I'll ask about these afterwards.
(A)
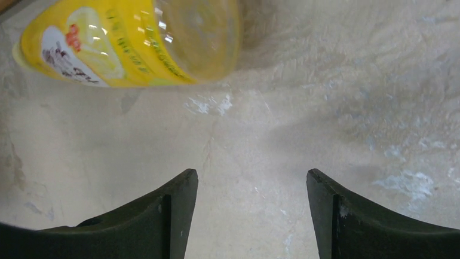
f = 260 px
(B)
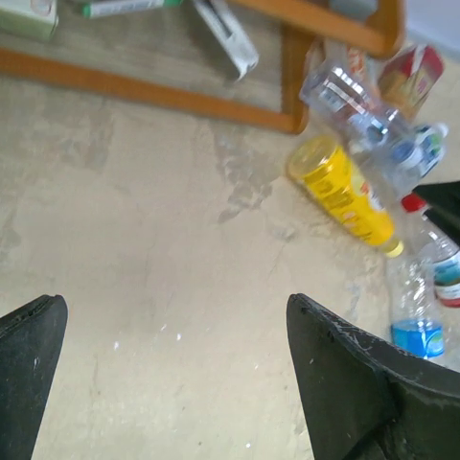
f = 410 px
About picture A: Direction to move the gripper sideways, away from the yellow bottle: right.
